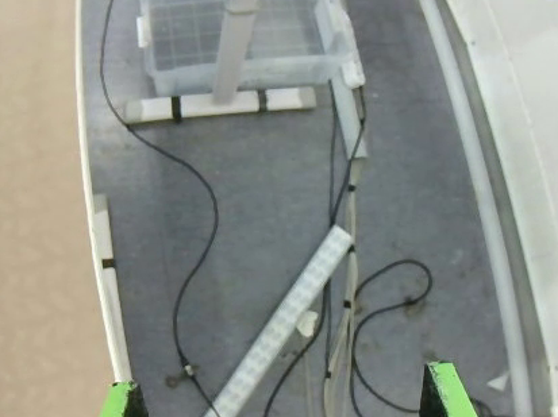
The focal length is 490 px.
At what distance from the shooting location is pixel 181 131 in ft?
4.16

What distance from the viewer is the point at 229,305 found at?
1178 millimetres

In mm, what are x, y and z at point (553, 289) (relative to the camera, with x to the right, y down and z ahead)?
(731, 204, 1159)

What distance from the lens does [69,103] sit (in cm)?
31.6

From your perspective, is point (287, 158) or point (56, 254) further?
point (287, 158)

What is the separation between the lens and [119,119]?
1.25 meters

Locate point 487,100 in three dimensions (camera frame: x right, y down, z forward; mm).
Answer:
(619, -337, 1371)

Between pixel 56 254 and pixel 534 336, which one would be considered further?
pixel 534 336

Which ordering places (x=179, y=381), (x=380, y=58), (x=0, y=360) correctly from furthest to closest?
(x=380, y=58), (x=179, y=381), (x=0, y=360)

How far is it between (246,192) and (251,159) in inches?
3.52

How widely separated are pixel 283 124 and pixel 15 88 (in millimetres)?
1035

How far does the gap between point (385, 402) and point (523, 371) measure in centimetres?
43.7

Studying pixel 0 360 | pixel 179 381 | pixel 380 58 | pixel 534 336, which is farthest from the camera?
pixel 380 58

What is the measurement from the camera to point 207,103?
4.146 ft

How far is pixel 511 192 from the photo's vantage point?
131.1 cm

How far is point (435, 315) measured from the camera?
4.114 feet

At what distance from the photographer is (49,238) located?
0.29 metres

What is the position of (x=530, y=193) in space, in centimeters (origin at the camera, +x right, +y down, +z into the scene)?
(68.6, -5.3, 123.0)

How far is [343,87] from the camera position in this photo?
4.498ft

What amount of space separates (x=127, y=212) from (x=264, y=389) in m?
0.55

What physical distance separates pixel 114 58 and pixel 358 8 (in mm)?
762

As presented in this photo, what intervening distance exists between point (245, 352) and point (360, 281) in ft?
1.14

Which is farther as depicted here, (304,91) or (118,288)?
(304,91)
